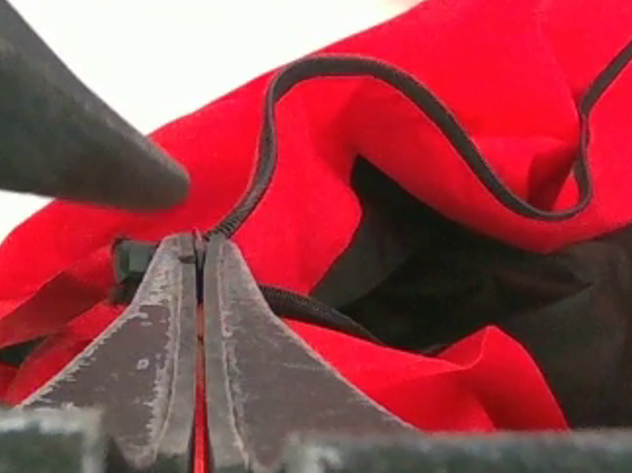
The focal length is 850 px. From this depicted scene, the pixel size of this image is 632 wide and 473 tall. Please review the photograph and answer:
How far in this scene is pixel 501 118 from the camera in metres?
0.419

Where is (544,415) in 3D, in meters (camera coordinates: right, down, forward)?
(0.071, 0.056, 0.284)

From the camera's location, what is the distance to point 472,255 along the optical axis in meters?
0.401

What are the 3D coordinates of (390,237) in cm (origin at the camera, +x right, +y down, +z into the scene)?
(3.1, 0.0, 38.0)

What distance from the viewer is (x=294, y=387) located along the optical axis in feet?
0.277

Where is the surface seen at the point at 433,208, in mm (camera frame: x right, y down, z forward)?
(50, -13, 383)

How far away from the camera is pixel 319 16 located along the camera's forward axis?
1.609 ft

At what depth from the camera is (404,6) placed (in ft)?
1.633

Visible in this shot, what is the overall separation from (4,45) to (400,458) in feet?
0.451

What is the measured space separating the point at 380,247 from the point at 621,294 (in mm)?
119

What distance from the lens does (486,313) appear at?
39.3cm

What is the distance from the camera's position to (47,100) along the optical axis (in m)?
0.161

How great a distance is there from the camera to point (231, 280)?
119 mm

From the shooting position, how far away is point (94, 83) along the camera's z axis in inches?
18.11
